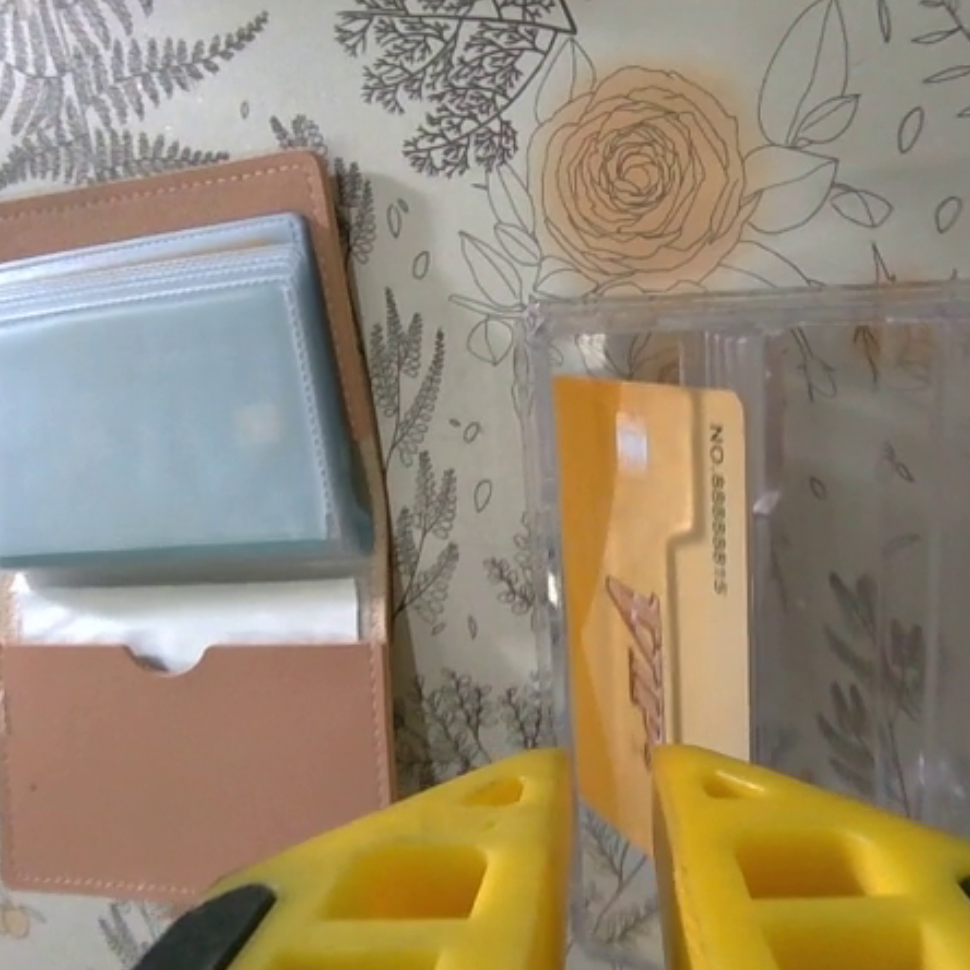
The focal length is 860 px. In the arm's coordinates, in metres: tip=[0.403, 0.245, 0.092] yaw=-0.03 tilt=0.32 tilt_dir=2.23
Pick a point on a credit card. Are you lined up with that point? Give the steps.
Credit card: pixel (652, 595)
Spot straight below the gripper: (664, 637)
Offset right in the picture: about -0.002 m
Offset up in the picture: about 0.005 m
Picture right, in the arm's axes = (cos(yaw), sin(yaw)) = (cos(-0.03), sin(-0.03)) = (1.000, -0.030)
Picture up, in the arm's axes = (-sin(yaw), cos(yaw)) = (0.030, 1.000)
Move = offset right * picture right + offset up * picture up = -0.002 * (1.000, -0.030) + 0.005 * (0.030, 1.000) = (-0.002, 0.005) m
New position = tip + move = (0.403, 0.245) + (-0.002, 0.005) = (0.401, 0.250) m
Distance to move = sqrt((-0.002)^2 + 0.005^2) = 0.005 m
Lined up (within 0.02 m)? 0.005 < 0.02, so yes
